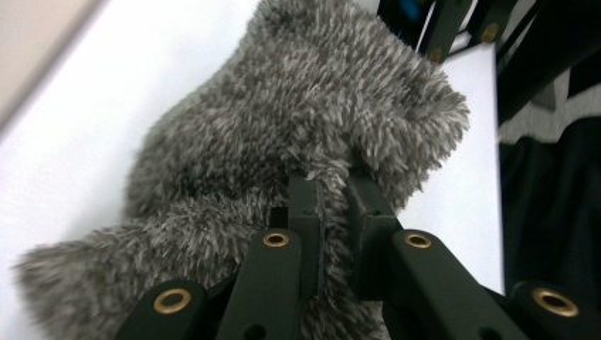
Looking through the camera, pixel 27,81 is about 16.0 centimetres away.
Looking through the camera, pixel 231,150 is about 10.6 centimetres away.
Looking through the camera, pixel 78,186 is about 15.1 centimetres away.
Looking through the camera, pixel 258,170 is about 10.7 centimetres away.
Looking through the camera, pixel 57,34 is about 16.9 centimetres away.
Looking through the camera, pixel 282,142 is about 10.2 centimetres away.
